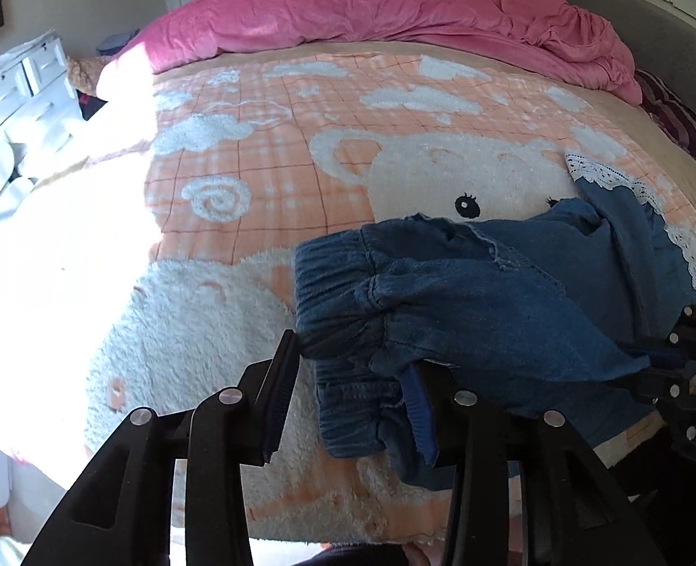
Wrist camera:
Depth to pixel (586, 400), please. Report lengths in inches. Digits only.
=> 4.0
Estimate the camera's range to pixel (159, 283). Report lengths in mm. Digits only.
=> 210
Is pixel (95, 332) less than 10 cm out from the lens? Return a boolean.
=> false
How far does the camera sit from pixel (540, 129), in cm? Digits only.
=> 35.4
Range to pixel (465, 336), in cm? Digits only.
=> 10.8
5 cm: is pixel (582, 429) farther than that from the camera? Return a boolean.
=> true
